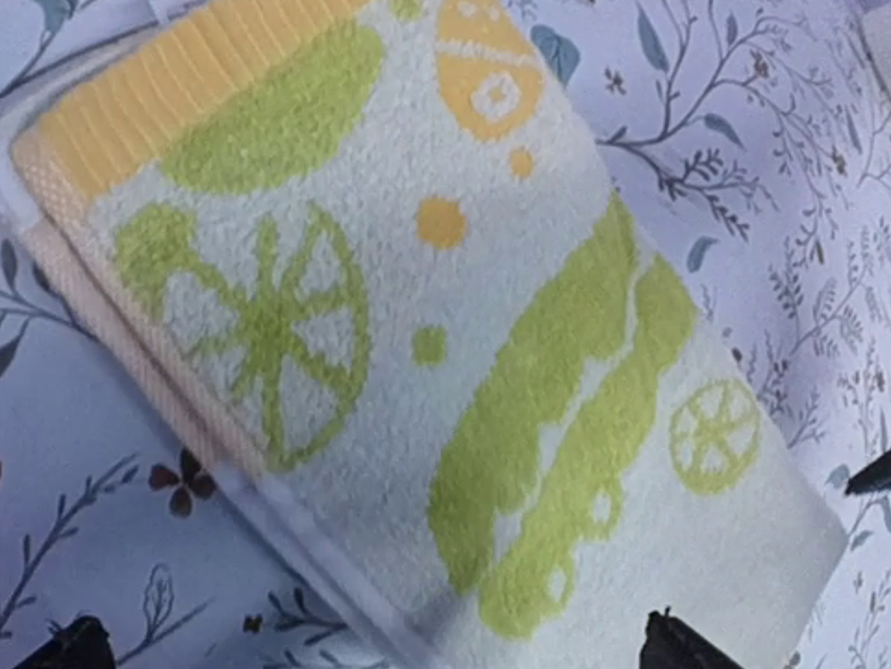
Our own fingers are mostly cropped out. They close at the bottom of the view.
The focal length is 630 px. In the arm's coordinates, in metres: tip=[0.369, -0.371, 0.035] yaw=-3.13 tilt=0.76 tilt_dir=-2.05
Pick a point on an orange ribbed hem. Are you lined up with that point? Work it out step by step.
Orange ribbed hem: at (115, 123)
Spot straight below the gripper: (318, 622)
Gap right in the picture ≈ -0.047 m
Gap up in the picture ≈ 0.091 m
Picture right, in the arm's axes = (cos(yaw), sin(yaw)) = (cos(-3.13), sin(-3.13)) = (-1.000, -0.012)
Picture up, in the arm's axes = (-sin(yaw), cos(yaw)) = (0.012, -1.000)
Move = gap right · picture right + gap up · picture up = -0.047 · (-1.000, -0.012) + 0.091 · (0.012, -1.000) = (0.048, -0.090) m
Goal = tip + move = (0.369, -0.371) + (0.048, -0.090) = (0.417, -0.461) m
Distance to move = √(0.048² + (-0.090)²) = 0.102 m
Lined up (within 0.02 m)? 0.102 ≥ 0.02, so no
